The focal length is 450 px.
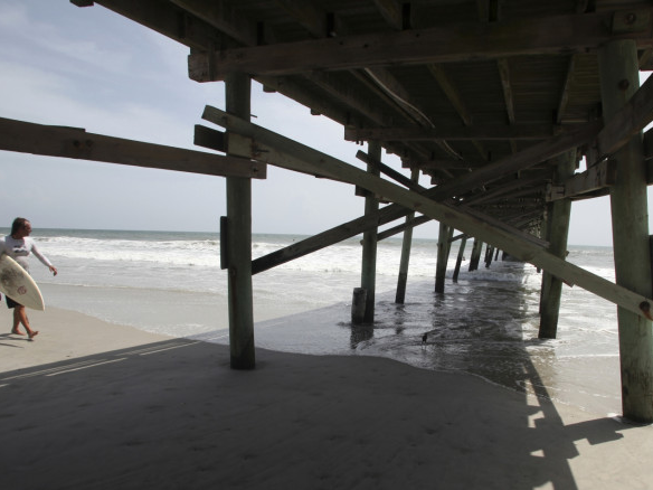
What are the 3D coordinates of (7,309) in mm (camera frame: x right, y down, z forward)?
(-5531, 1115, 7405)

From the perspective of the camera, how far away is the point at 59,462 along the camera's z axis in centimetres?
242

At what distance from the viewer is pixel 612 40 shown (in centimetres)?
310

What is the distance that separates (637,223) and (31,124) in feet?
12.4

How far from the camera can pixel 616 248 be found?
3285 millimetres

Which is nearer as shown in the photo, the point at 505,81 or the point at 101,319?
the point at 505,81

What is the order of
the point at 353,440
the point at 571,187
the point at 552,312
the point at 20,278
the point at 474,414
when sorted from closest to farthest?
the point at 353,440, the point at 474,414, the point at 571,187, the point at 20,278, the point at 552,312

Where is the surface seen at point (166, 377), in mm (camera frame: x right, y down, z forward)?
(-1483, 1222, 4051)

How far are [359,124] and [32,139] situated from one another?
4967mm

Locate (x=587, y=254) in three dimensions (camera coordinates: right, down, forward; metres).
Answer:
(25.40, 0.94, 46.16)

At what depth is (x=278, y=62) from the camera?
3.79 metres

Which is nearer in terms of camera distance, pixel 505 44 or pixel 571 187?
pixel 505 44

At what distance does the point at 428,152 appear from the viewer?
9.58 metres

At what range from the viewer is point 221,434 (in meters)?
2.86

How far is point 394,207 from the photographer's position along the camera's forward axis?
4837mm

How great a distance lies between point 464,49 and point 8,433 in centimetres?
404

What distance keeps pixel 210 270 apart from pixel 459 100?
45.6ft

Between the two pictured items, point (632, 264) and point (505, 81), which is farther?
point (505, 81)

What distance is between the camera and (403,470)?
2.56 m

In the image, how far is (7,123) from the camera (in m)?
2.23

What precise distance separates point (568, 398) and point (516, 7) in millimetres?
3252

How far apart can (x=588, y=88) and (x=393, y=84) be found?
2.28 meters

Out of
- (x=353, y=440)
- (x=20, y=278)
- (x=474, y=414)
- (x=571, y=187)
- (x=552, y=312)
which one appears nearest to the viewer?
(x=353, y=440)
